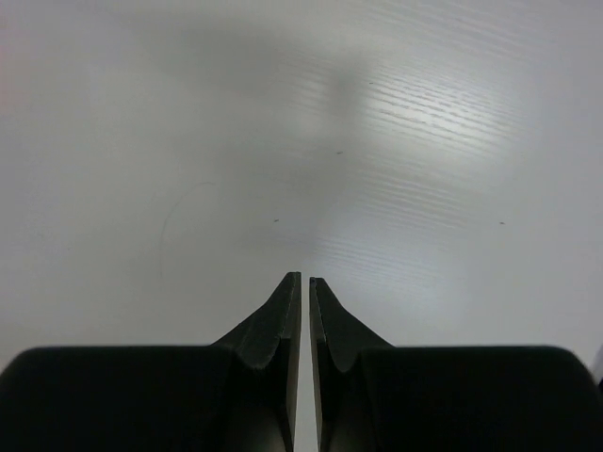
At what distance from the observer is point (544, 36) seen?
219 millimetres

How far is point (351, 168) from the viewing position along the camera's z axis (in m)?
0.256

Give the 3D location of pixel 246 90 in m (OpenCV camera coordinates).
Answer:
(-0.041, -0.093, 0.245)

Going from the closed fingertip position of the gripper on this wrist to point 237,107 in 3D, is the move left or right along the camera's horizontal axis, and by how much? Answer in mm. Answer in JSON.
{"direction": "left", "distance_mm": 45}

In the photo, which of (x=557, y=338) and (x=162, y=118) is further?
(x=557, y=338)

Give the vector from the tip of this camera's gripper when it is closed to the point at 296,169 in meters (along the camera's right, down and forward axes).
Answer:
(-0.006, -0.064, 0.111)

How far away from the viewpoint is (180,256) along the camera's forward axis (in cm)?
29.2

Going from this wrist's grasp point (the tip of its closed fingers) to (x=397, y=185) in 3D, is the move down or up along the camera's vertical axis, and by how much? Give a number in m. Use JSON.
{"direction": "up", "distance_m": 0.053}

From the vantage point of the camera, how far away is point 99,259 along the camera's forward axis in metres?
0.300

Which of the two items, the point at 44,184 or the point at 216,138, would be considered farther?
the point at 44,184

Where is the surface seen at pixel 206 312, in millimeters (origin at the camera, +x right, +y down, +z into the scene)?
(-84, 68, 308)

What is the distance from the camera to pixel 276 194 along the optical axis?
26.8 cm

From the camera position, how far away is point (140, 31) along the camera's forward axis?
0.237m

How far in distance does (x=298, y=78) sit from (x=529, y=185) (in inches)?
6.74

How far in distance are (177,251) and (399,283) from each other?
0.570 feet

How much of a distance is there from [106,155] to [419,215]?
0.231m

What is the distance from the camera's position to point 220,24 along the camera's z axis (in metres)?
0.232

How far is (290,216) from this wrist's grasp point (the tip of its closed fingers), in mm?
128

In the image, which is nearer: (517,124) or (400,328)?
(517,124)

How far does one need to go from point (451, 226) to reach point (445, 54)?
114 mm

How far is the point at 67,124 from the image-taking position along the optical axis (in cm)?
26.3

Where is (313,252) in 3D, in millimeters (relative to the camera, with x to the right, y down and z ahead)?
(4, 17, 281)

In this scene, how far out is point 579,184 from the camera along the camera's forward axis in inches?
9.69

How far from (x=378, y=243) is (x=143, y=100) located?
0.633 feet

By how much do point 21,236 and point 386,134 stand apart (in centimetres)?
29.9
